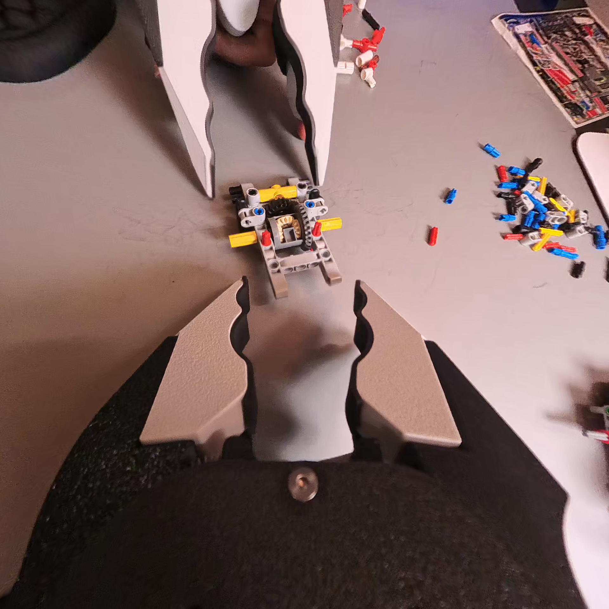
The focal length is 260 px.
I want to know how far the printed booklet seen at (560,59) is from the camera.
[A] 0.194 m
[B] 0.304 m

B

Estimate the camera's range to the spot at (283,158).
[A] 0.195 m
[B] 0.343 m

A

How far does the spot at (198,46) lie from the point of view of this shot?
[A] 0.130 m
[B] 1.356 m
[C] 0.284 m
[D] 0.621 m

A

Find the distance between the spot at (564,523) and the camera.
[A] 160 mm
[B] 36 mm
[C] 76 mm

A

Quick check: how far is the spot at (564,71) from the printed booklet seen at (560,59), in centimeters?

2.0 cm

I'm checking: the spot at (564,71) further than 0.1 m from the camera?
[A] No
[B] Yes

B

